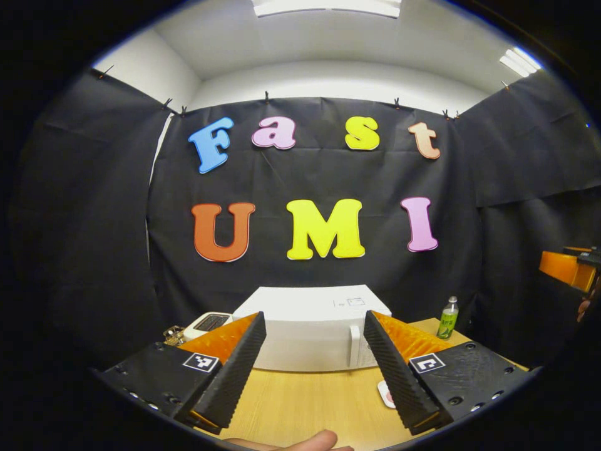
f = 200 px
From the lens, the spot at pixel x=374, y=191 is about 83.7 centimetres away.
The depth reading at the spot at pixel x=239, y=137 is 87.0 centimetres.
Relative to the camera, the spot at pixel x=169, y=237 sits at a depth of 76.2 centimetres.
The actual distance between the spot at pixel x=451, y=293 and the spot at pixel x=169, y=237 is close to 136.7 centimetres.
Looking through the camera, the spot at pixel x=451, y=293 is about 72.8 centimetres away.
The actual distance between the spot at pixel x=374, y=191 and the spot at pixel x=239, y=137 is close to 71.4 centimetres.
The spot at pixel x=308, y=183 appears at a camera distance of 85.8 centimetres.
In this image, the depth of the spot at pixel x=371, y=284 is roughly 77.3 centimetres.
